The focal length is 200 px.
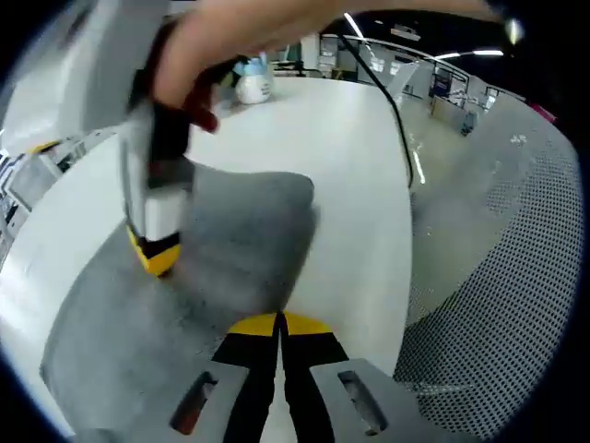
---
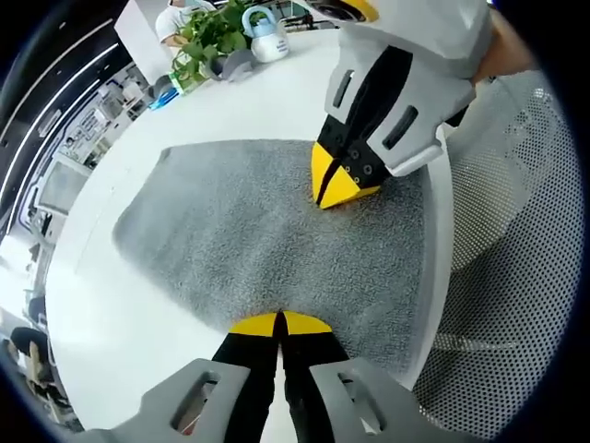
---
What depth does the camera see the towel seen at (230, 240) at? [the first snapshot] ~151 mm
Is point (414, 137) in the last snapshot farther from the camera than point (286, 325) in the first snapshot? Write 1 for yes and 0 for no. 0
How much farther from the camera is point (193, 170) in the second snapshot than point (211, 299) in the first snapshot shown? 93 mm
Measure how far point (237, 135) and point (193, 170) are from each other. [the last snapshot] ~82 mm
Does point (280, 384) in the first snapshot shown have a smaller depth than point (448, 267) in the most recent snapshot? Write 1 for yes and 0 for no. 1
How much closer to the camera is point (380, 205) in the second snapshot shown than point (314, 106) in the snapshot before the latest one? 346 mm
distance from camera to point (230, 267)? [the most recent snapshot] ~141 mm
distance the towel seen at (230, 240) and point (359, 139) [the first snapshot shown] ~294 mm
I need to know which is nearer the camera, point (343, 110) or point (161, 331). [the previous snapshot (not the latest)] point (161, 331)
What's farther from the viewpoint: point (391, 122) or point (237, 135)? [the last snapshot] point (237, 135)
